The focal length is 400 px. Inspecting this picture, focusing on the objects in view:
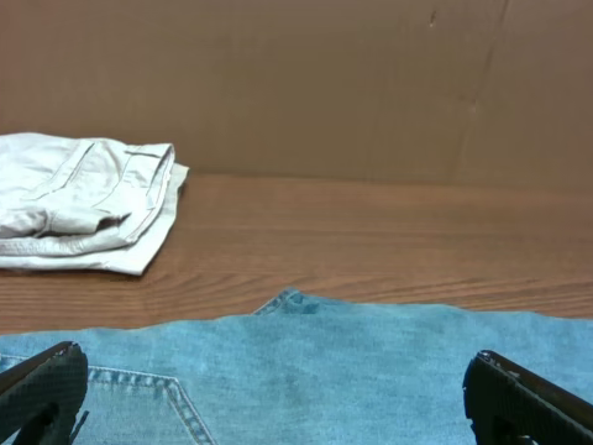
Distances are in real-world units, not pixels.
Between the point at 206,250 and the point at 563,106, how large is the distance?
58.4 centimetres

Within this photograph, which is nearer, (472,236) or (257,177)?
(472,236)

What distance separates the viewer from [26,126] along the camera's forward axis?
557 mm

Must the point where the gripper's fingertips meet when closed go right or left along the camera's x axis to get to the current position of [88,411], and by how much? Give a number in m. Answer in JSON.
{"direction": "left", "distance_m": 0.131}

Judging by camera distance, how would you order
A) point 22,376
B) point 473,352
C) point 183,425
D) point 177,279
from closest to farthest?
point 22,376 < point 183,425 < point 473,352 < point 177,279

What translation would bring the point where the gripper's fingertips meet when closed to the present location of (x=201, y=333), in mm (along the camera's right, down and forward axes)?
(-72, 56, 227)

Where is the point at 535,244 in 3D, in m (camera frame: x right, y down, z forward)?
(0.308, 0.028, 0.528)

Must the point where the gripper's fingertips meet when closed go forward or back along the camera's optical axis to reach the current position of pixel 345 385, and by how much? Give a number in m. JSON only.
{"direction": "forward", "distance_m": 0.203}

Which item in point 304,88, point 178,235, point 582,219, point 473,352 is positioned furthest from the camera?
point 582,219

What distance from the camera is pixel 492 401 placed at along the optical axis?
0.086 metres

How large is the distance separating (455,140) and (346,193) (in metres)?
0.198

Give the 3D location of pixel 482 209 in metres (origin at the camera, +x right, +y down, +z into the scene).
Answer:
(0.275, -0.019, 0.605)

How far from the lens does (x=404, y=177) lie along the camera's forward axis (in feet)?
2.171

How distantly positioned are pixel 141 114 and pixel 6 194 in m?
0.209

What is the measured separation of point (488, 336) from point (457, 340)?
0.032m

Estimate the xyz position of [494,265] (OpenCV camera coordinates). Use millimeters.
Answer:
(230, 50, 475)

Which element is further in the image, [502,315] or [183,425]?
[502,315]

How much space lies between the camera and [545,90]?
61.4 centimetres

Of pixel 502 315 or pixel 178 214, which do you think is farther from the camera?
pixel 178 214

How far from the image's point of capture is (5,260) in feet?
1.169

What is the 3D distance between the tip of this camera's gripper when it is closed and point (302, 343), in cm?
24.2

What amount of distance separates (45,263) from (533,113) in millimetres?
687

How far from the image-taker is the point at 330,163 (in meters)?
0.635

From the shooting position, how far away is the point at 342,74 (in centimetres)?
56.7

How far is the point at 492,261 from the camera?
0.480 m

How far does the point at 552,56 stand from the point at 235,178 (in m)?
0.492

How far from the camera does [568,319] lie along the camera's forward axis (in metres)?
0.400
